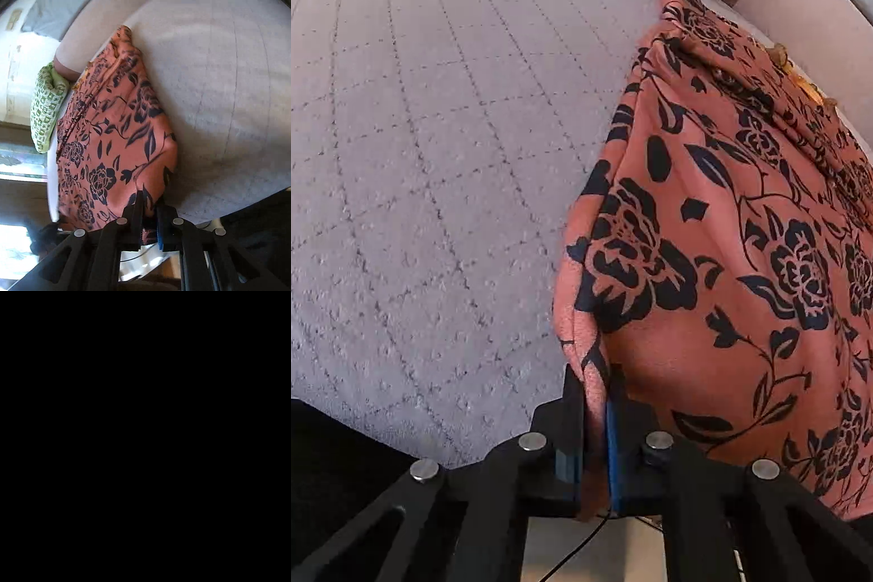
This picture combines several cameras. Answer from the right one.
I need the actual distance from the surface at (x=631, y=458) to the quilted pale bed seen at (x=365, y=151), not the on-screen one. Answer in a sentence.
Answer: Between the surface at (x=631, y=458) and the quilted pale bed seen at (x=365, y=151), the distance is 14.5 centimetres.
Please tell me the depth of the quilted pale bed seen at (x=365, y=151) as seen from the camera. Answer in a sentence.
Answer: The quilted pale bed seen at (x=365, y=151) is at a depth of 11.3 centimetres.
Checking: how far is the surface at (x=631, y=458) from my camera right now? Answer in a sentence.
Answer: In camera coordinates, the surface at (x=631, y=458) has a depth of 7.5 centimetres.
